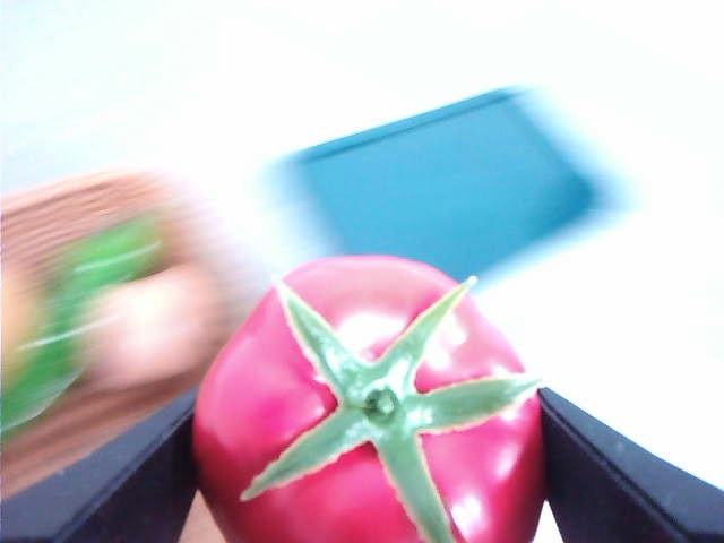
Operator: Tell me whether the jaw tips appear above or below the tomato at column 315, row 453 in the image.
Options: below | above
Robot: above
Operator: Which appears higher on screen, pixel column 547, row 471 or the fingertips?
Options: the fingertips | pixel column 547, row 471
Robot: the fingertips
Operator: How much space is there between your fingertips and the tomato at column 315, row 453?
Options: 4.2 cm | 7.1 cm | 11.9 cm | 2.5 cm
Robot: 4.2 cm
